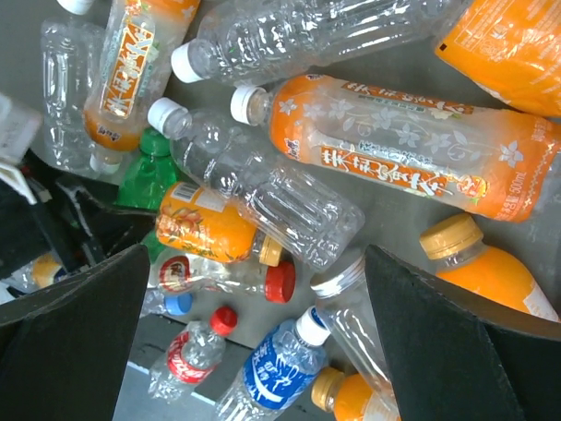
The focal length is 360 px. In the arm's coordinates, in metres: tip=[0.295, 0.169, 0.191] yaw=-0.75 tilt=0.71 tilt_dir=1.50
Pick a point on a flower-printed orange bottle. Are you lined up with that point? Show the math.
Flower-printed orange bottle: at (483, 162)
Going straight down, the gripper lands at: (345, 176)
Error right in the image ~ 0.083 m
Error up in the image ~ 0.024 m
Image right, in the arm's axes = (cos(yaw), sin(yaw)) = (cos(-0.75), sin(-0.75)) = (0.732, -0.682)
Image up, in the arm's axes = (-sin(yaw), cos(yaw)) = (0.682, 0.732)
Move = error right * image right + error up * image up = 0.083 * (0.732, -0.682) + 0.024 * (0.682, 0.732) = (0.077, -0.039) m
Target = tip + move = (0.295, 0.169) + (0.077, -0.039) = (0.372, 0.130) m
Length of the move = sqrt(0.077**2 + (-0.039)**2) = 0.086 m
Lined up (within 0.02 m)? 0.086 >= 0.02, so no
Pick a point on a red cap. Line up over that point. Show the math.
Red cap: at (280, 278)
Going straight down, the gripper lands at: (345, 176)
Error right in the image ~ -0.058 m
Error up in the image ~ -0.113 m
Image right, in the arm's axes = (cos(yaw), sin(yaw)) = (cos(-0.75), sin(-0.75)) = (0.732, -0.682)
Image up, in the arm's axes = (-sin(yaw), cos(yaw)) = (0.682, 0.732)
Move = error right * image right + error up * image up = -0.058 * (0.732, -0.682) + (-0.113) * (0.682, 0.732) = (-0.120, -0.043) m
Target = tip + move = (0.295, 0.169) + (-0.120, -0.043) = (0.175, 0.126) m
Length of the move = sqrt((-0.120)**2 + (-0.043)**2) = 0.127 m
Lined up before moving (within 0.02 m)? 0.127 >= 0.02, so no
